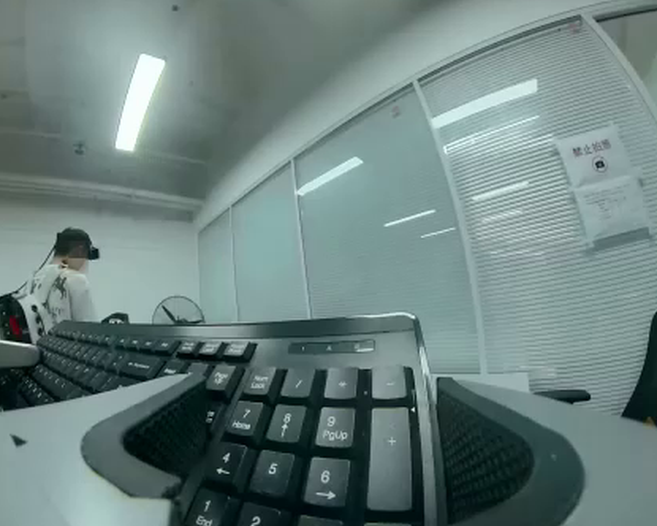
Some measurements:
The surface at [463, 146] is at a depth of 1.04 m.
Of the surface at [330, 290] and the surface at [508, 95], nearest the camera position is the surface at [508, 95].
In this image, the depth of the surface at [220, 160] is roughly 2.76 m.
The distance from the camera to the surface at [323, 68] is 1.63 m.
